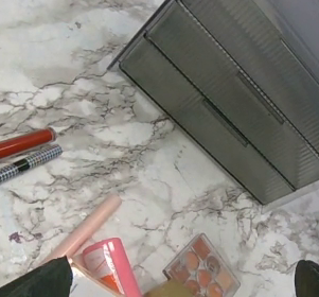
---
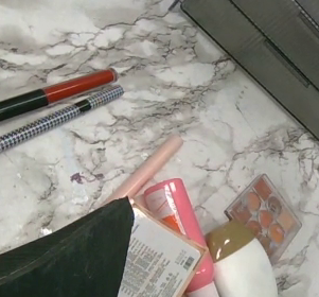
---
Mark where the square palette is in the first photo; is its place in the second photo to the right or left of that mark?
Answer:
right
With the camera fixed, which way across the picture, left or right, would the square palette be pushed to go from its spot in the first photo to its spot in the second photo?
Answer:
right
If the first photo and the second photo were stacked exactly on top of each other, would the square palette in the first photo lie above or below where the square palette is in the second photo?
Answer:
below
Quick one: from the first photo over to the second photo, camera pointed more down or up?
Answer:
down
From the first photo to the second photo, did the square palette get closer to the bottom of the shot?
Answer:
no
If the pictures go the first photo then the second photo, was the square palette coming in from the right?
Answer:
no
